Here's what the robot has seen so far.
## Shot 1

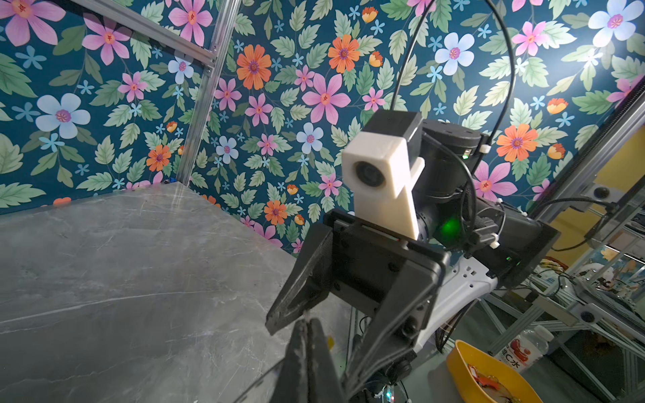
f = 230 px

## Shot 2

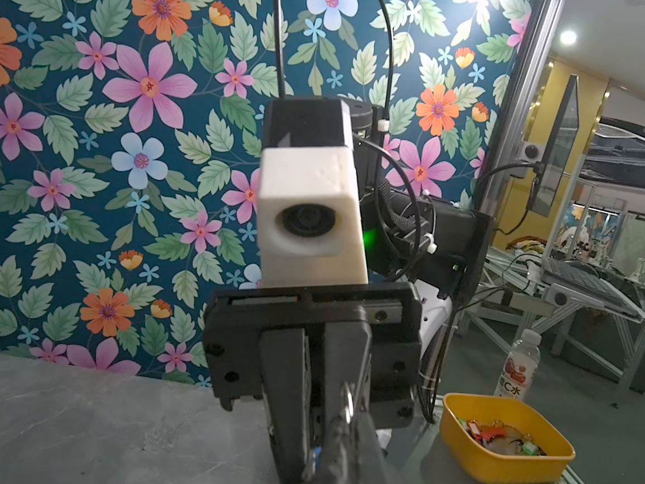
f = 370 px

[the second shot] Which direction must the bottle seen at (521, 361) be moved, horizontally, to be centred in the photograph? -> left
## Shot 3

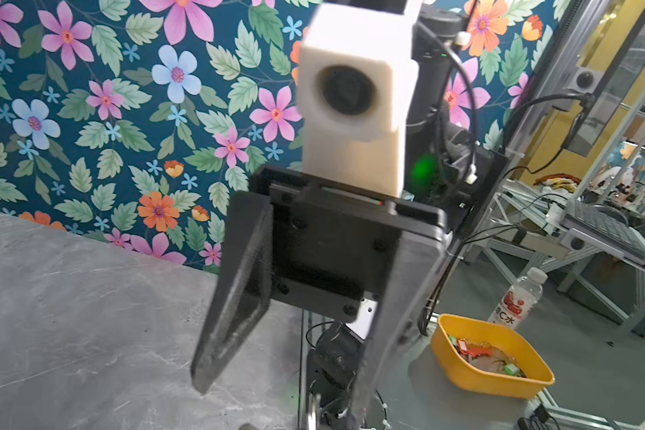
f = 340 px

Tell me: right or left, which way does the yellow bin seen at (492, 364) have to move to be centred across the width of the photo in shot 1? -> left
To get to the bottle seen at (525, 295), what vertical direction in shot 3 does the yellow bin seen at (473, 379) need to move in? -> up
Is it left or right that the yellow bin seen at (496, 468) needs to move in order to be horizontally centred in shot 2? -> left
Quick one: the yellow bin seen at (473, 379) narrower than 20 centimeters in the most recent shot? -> No.
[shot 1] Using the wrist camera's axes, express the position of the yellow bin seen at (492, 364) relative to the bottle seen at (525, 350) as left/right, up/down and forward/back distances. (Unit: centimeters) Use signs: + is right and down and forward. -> (-11.8, 2.8, -2.0)
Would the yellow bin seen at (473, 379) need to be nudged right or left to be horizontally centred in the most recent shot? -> left
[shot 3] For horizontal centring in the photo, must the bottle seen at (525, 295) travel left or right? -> left
